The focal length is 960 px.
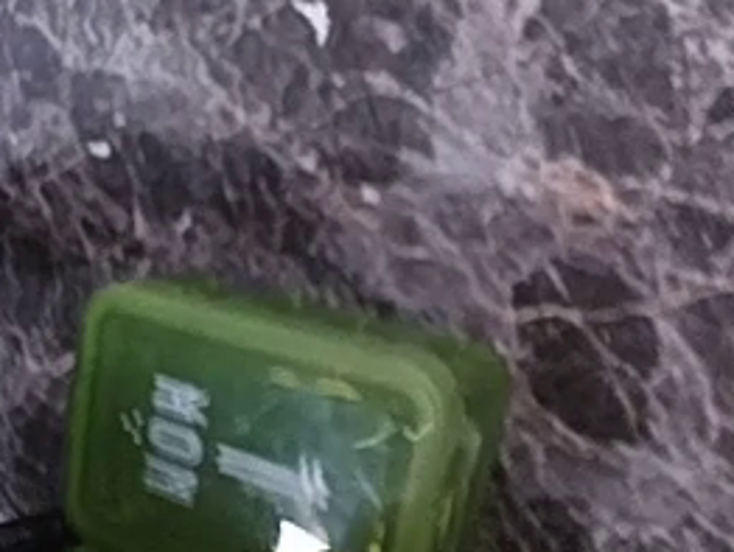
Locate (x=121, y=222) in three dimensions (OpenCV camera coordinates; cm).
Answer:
(-3.2, -0.7, 12.1)

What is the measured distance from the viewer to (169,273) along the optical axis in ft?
0.39

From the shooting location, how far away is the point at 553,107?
0.315 feet

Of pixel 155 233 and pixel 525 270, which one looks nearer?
pixel 525 270

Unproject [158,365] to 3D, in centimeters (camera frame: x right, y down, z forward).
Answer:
(-2.0, 0.9, 8.9)

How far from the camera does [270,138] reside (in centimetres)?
11.1

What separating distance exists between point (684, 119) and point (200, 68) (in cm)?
5.8

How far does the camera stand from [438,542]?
80mm

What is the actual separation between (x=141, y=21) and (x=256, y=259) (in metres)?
0.04

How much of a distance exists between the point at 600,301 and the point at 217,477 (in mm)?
41

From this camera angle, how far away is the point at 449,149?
10.1cm

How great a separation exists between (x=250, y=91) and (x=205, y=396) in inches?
1.63

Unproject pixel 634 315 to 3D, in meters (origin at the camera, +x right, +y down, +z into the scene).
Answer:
(0.027, 0.004, 0.093)

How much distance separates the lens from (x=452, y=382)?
0.259ft

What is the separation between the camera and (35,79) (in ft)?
0.42

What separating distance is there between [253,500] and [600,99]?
5.1 centimetres

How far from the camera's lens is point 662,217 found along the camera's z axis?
92 millimetres

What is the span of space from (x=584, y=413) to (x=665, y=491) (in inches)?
0.46

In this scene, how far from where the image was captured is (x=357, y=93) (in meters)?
0.11

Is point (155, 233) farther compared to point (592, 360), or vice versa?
point (155, 233)

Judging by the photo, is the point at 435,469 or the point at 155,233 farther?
the point at 155,233
